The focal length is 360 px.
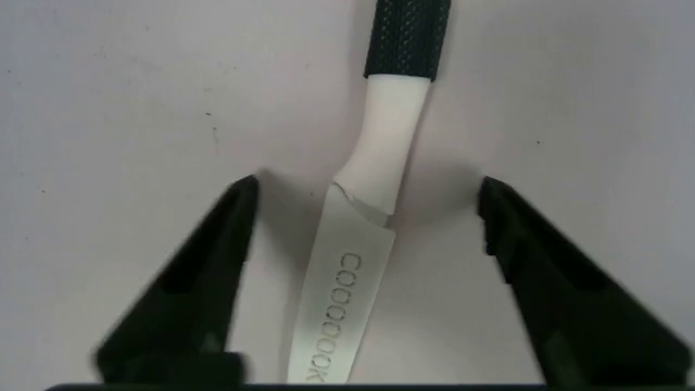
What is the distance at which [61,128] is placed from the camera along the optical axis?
11.0cm

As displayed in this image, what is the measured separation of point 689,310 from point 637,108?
0.080 metres

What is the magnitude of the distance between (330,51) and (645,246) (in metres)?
0.123

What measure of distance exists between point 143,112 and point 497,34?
108 mm

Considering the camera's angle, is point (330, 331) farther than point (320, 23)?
Yes

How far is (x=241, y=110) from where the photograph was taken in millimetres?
108

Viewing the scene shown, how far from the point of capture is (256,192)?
113mm

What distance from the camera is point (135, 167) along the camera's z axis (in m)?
0.113

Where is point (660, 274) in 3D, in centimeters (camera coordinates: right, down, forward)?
(11.0, 2.8, 12.3)

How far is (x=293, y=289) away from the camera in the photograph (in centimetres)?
12.8

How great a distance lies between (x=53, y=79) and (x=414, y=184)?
11.5 centimetres

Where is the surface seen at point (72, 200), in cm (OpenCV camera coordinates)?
(-9.0, 0.2, 11.6)

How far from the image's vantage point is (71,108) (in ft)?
0.355

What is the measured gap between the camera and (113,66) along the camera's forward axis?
10.5 centimetres

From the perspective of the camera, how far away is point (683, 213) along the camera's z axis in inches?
4.58

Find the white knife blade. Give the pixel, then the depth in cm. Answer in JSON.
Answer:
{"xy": [338, 299], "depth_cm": 12.5}
